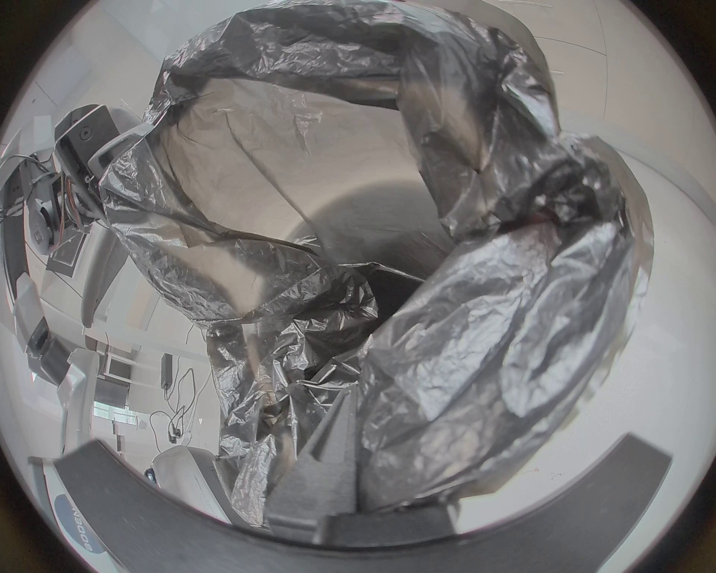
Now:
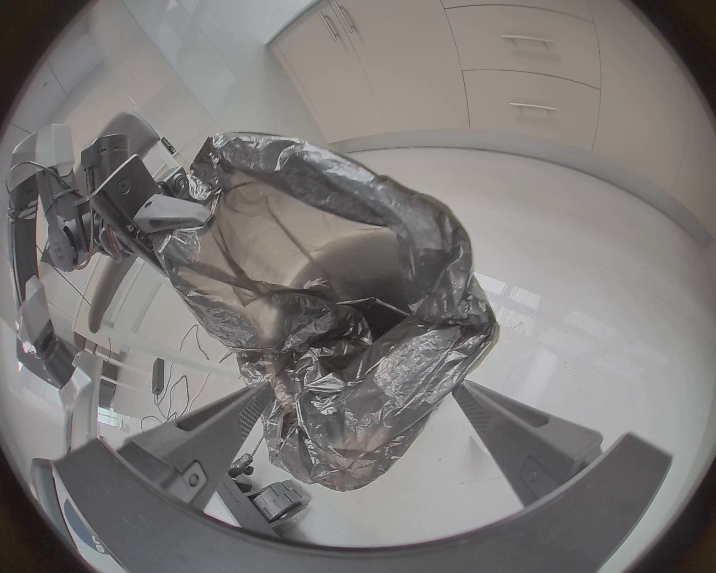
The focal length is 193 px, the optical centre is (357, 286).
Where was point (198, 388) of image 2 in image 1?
[204, 380]
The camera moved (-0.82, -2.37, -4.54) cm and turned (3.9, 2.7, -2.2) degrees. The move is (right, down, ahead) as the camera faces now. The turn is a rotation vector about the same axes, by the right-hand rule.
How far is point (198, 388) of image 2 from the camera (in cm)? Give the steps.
Same point in image 1: (204, 380)
Lens distortion: too large to triangulate
Depth ≈ 56.3 cm
